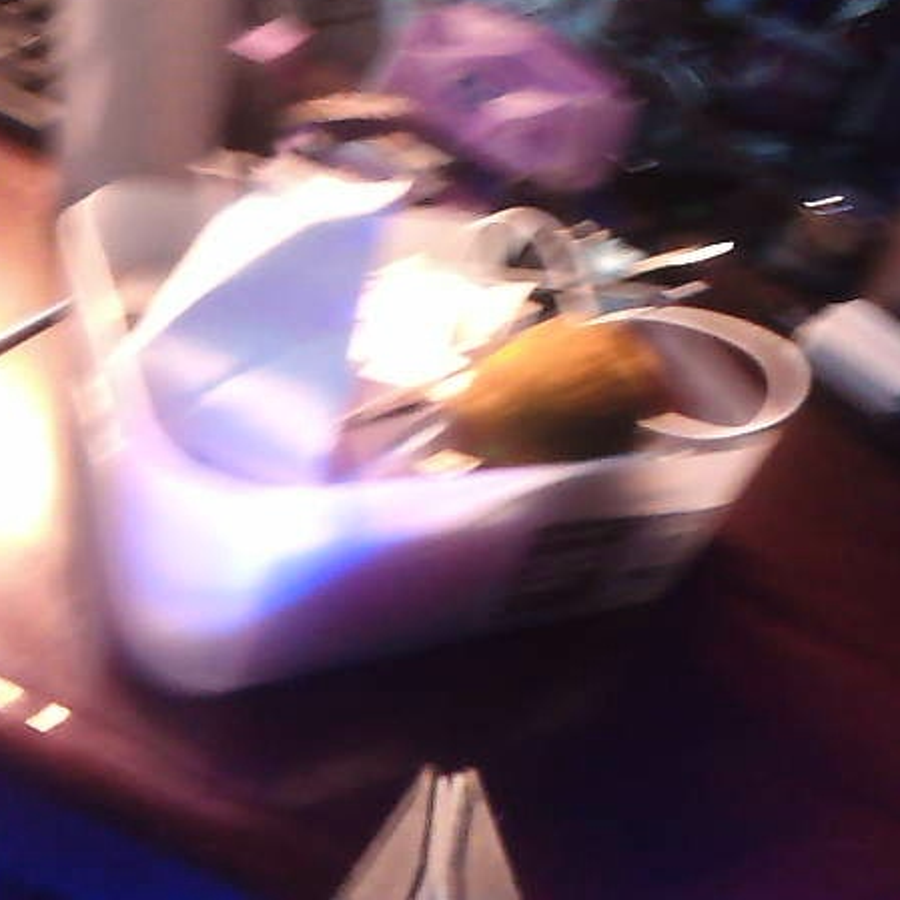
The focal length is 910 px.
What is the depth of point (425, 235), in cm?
37.2
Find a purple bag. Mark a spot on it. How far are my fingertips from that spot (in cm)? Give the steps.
Where the fingertips would meet: pixel (449, 785), depth: about 9.5 cm
Purple bag: pixel (528, 107), depth: about 55.4 cm
Forward = object depth - fingertip depth = 55.4 - 9.5 = 45.9 cm
Right of the fingertips: about 0.3 cm
Down from the fingertips: about -22.9 cm
Total distance = sqrt(forward^2 + right^2 + down^2) = sqrt(45.9^2 + 0.3^2 + (-22.9)^2) = 51.3 cm
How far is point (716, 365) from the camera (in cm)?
36.1
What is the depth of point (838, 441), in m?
0.525
